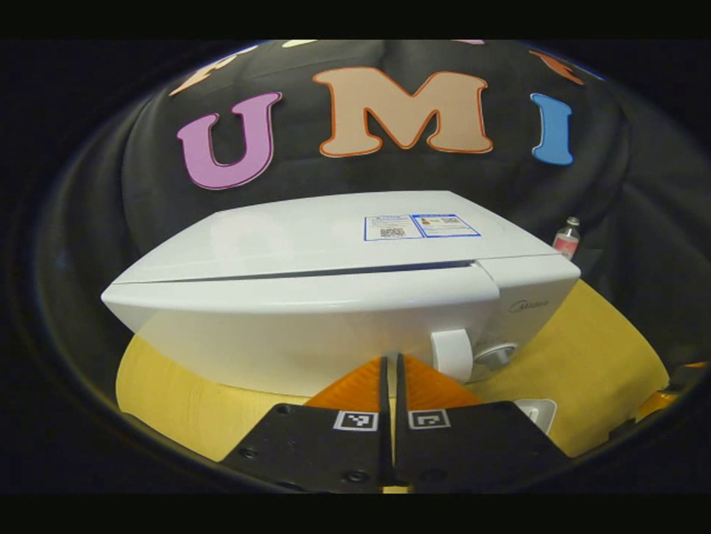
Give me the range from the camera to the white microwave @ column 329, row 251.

15 cm

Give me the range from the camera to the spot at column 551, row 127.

31 cm

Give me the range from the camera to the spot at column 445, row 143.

39 cm

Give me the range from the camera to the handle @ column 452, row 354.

12 cm

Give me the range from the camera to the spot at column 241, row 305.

12 cm

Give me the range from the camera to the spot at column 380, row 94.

34 cm

